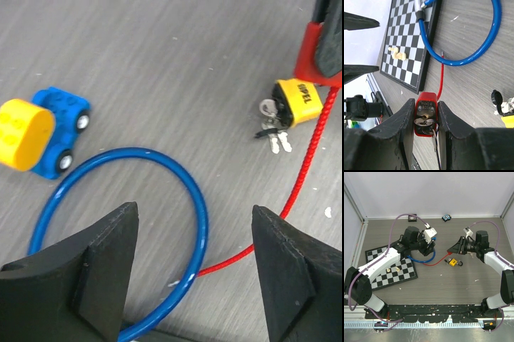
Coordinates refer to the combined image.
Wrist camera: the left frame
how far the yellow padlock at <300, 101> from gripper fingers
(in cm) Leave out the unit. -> 21.1
